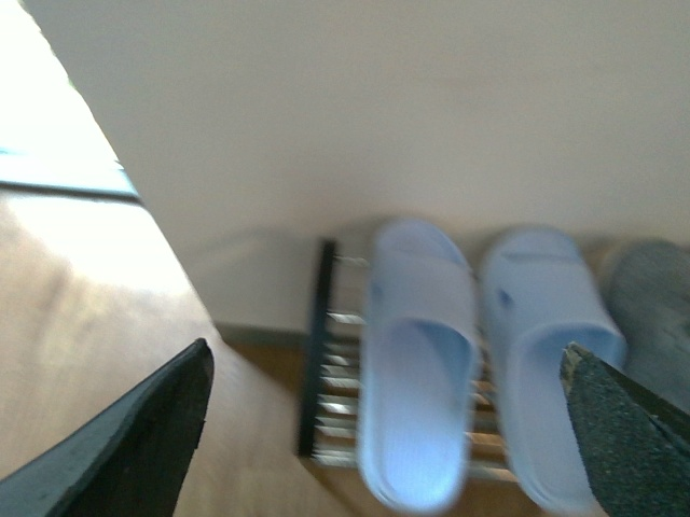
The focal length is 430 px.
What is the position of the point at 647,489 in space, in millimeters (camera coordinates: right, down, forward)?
(51, 38, 73)

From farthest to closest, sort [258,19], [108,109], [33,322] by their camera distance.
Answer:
[33,322], [108,109], [258,19]

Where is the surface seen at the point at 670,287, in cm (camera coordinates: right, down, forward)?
(26.9, 1.9, 35.2)

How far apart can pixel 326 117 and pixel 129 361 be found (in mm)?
692

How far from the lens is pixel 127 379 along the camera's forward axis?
793 millimetres

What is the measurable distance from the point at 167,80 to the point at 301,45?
0.332 feet

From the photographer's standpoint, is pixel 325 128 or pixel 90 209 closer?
pixel 325 128

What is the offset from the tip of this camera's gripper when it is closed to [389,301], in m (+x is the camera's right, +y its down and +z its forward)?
(0.028, 0.008, 0.248)

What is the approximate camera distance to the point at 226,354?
32.55 inches

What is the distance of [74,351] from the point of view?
31.84 inches

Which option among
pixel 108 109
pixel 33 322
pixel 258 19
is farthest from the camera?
pixel 33 322

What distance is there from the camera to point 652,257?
376 millimetres

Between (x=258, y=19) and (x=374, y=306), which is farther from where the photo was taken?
(x=374, y=306)

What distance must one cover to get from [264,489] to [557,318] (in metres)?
0.587

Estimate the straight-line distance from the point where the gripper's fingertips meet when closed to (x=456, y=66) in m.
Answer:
0.238

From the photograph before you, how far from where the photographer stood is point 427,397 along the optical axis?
1.126 ft

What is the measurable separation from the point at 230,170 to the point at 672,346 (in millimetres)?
381

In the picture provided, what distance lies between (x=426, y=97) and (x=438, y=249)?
0.460 ft

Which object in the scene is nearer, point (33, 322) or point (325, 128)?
point (325, 128)

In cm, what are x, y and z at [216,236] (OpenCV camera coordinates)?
(-13.9, -3.0, 46.6)

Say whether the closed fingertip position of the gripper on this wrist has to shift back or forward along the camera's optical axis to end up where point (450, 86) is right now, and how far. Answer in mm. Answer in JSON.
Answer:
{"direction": "forward", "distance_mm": 187}

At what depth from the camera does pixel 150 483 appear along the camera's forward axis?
74mm

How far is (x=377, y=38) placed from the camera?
0.864 ft

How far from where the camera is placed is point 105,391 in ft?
2.561

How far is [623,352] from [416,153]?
0.803ft

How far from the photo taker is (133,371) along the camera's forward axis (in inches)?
31.52

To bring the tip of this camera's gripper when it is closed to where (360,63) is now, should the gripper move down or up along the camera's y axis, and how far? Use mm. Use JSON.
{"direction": "up", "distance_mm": 153}
